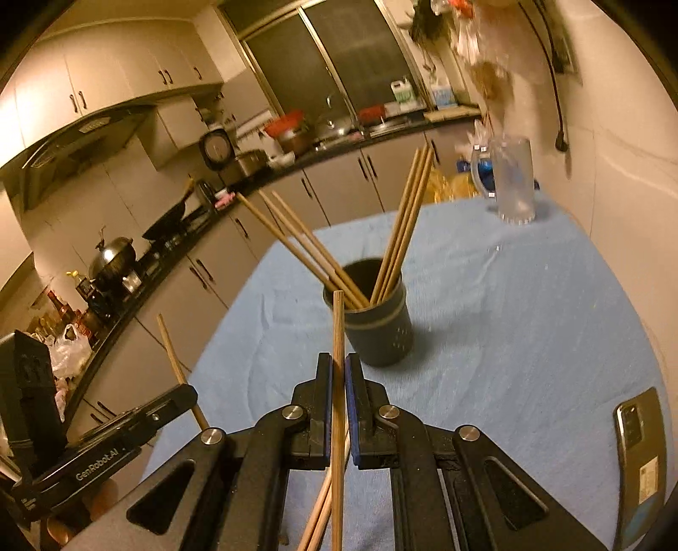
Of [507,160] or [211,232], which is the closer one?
[507,160]

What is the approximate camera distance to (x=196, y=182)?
1.629 meters

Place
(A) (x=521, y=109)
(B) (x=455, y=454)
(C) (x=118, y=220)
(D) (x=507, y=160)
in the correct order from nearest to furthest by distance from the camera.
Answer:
(B) (x=455, y=454), (D) (x=507, y=160), (A) (x=521, y=109), (C) (x=118, y=220)

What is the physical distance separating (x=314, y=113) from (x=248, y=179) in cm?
77.4

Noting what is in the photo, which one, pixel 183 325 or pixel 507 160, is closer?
pixel 507 160

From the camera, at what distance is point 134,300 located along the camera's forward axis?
0.774 m

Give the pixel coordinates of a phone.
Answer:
[640,432]

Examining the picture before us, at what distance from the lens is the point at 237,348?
0.413 metres

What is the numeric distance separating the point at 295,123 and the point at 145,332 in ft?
5.116

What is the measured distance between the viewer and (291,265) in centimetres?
55.8

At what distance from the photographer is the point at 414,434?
0.069 metres

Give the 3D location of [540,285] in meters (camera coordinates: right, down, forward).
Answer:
(0.273, -0.010, 0.264)

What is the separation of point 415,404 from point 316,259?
0.177 metres

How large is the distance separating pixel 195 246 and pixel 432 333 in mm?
1133

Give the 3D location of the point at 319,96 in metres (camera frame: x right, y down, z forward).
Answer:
(-0.110, -1.472, 1.544)

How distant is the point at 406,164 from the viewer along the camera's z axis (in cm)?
125.0

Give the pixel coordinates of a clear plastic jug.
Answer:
(511, 182)

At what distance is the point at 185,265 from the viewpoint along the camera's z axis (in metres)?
1.026

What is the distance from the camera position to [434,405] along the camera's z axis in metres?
0.226
